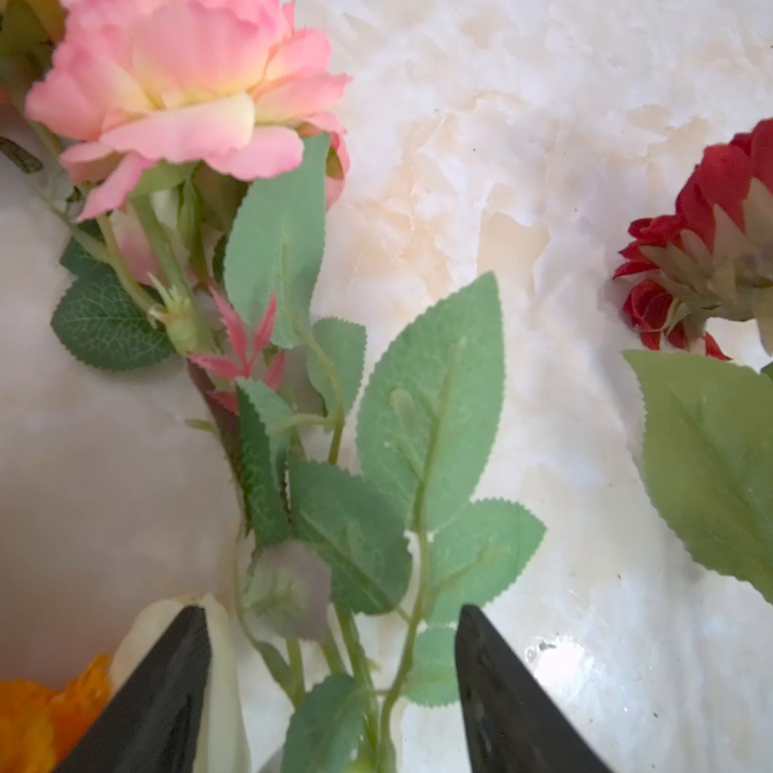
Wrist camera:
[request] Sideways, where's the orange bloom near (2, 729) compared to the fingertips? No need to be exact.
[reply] left: 6 centimeters
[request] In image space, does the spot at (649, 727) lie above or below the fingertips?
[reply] below
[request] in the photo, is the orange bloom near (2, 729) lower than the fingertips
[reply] yes
